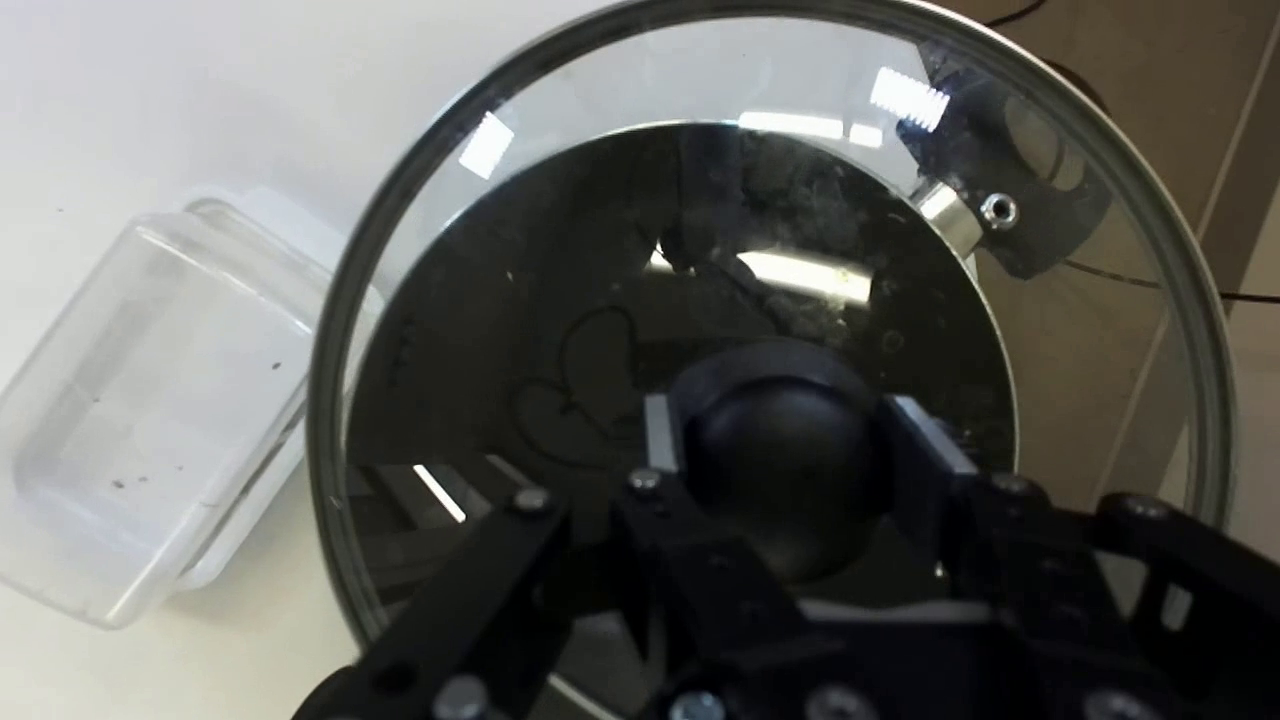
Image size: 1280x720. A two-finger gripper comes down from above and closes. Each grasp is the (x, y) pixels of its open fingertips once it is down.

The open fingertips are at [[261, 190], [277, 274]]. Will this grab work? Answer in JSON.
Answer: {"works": false, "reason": "finger_hits_object"}

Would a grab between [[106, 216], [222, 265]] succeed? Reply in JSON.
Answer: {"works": false, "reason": "finger_hits_object"}

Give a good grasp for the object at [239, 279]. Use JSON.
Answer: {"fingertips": [[159, 183], [170, 297]]}

